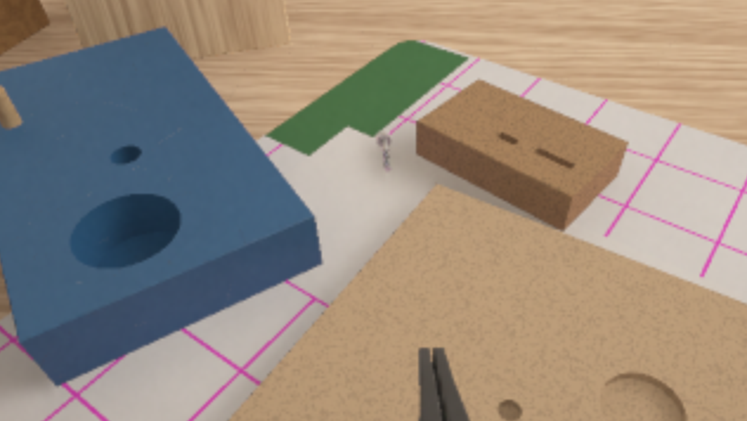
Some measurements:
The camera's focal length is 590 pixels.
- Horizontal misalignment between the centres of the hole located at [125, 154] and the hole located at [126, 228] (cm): 4.6
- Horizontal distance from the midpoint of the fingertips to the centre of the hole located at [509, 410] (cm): 2.6
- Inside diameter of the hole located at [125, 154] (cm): 1.3
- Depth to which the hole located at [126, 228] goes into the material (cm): 2.1
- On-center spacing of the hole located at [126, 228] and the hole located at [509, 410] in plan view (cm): 14.7
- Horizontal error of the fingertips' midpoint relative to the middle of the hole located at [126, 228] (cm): 12.9
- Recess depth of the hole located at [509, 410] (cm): 0.3
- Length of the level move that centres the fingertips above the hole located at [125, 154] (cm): 16.7
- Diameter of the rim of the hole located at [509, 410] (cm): 0.7
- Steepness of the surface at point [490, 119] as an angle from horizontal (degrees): 0
